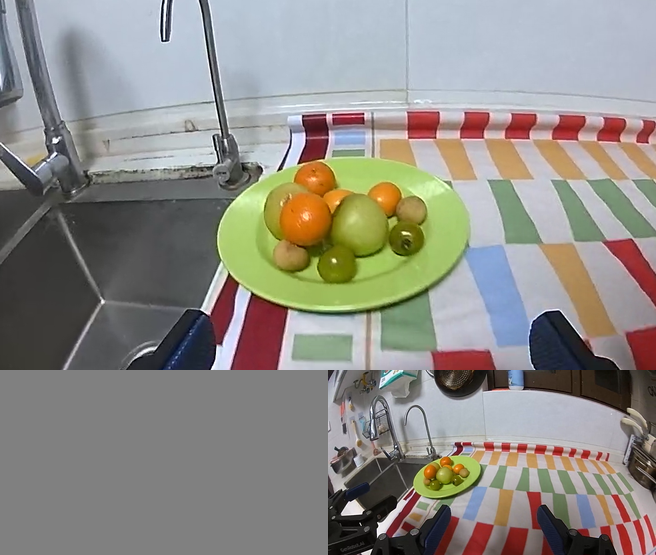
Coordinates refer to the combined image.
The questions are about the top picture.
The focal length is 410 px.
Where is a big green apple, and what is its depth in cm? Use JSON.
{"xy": [359, 224], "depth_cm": 31.7}
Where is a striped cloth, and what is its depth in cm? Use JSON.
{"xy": [577, 295], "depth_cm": 29.1}
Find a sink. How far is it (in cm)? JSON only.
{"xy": [43, 274], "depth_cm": 43.7}
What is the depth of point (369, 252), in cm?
32.8
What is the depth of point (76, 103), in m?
0.52
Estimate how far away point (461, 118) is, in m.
0.52
